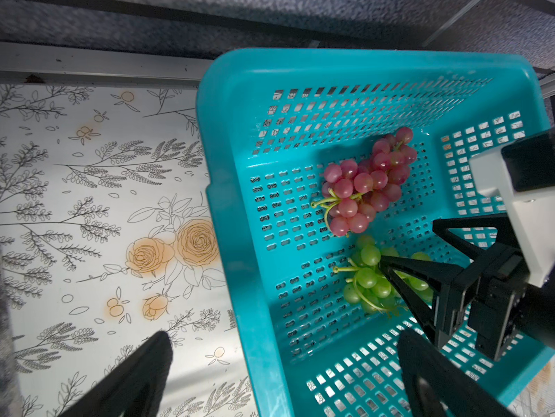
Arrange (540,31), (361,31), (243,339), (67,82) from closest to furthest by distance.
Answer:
(243,339) < (67,82) < (361,31) < (540,31)

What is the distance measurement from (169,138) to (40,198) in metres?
0.098

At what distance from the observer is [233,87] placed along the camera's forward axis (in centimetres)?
12.7

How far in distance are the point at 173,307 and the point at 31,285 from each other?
0.309 feet

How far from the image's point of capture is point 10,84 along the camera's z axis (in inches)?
6.65

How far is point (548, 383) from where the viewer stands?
0.388m

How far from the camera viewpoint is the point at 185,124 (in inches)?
8.24

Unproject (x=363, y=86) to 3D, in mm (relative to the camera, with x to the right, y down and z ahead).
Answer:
(65, -86, 176)

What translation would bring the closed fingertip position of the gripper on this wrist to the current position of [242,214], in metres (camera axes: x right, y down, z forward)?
(-0.019, -0.047, 0.023)

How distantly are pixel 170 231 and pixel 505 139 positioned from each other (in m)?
0.367

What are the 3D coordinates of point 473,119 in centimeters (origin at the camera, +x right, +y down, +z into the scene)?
(23.8, -10.1, 28.0)

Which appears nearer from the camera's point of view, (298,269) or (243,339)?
(243,339)

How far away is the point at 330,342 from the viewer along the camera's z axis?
9.51 inches

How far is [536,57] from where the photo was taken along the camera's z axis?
0.376 m

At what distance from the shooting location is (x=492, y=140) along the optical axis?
27.2 centimetres

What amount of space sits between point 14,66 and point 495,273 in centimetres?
38.1

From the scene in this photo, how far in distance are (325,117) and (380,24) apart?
131 millimetres

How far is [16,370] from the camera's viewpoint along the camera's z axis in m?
0.158

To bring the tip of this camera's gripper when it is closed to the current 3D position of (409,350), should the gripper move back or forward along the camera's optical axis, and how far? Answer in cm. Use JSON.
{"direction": "back", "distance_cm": 1.7}

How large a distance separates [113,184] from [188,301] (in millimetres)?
107

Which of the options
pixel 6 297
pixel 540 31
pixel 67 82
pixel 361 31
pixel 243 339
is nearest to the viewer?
pixel 243 339

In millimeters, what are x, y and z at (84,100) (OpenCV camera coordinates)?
(-150, -79, 184)

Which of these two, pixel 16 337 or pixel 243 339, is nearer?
pixel 243 339

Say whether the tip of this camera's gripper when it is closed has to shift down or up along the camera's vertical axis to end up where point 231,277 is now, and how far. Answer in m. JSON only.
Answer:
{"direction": "up", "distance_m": 0.019}

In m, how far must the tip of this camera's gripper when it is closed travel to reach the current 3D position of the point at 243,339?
0.028

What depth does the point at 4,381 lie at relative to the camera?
15.1 centimetres

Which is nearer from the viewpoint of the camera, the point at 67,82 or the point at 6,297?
the point at 6,297
